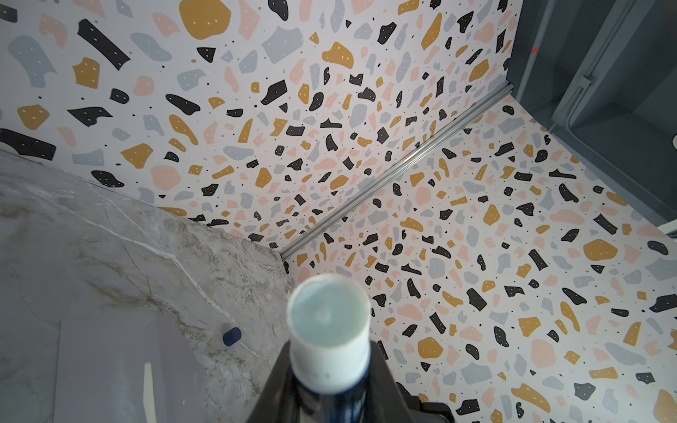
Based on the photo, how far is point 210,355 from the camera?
1.392 feet

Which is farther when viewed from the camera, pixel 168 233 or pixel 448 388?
pixel 448 388

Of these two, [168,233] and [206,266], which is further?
[206,266]

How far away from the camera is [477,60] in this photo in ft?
2.129

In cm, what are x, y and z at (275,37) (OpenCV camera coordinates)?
(-9.9, -29.2, 40.0)

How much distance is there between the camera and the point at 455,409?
61.8 cm

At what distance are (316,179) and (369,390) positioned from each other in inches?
26.11

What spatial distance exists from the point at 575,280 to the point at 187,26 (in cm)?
96.2

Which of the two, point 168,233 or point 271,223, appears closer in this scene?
point 168,233

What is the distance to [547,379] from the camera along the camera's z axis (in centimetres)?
57.2

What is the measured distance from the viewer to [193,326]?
0.427 metres

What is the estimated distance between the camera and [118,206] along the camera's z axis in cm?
43.2

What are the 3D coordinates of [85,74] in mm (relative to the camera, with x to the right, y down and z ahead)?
(-346, -194, 331)

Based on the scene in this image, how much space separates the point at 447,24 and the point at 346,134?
0.312 metres

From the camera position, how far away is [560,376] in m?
0.564

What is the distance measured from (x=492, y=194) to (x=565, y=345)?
15.68 inches

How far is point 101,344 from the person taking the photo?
30.4cm

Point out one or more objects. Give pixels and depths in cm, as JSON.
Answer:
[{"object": "thin pale strip", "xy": [148, 388], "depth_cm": 32.1}, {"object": "envelope", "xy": [106, 366], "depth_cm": 29.7}, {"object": "dark cap", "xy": [231, 336], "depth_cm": 46.2}]
